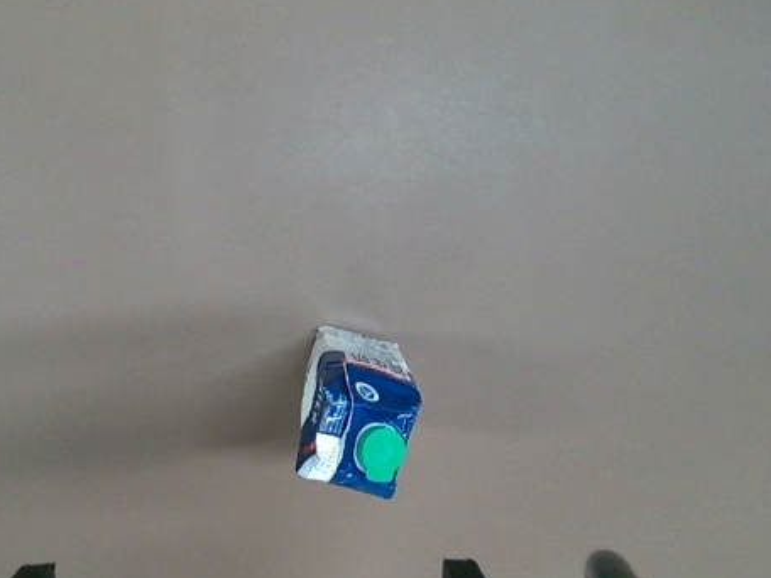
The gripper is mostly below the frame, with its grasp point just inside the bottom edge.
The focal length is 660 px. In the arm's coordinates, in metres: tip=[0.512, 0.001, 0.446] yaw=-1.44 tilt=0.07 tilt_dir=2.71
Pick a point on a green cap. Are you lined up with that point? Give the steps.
Green cap: pixel (381, 445)
Where the gripper would land: (293, 315)
Gap right in the image ≈ 0.060 m
Gap up in the image ≈ -0.055 m
Image right, in the arm's axes = (cos(yaw), sin(yaw)) = (cos(-1.44), sin(-1.44)) = (0.130, -0.991)
Image up, in the arm's axes = (-sin(yaw), cos(yaw)) = (0.991, 0.130)
Move = gap right × image right + gap up × image up = 0.060 × (0.130, -0.991) + (-0.055) × (0.991, 0.130) = (-0.047, -0.067) m
Target = tip + move = (0.512, 0.001) + (-0.047, -0.067) = (0.465, -0.066) m
Length of the move = √((-0.047)² + (-0.067)²) = 0.082 m
Lined up (within 0.02 m)? 0.082 ≥ 0.02, so no
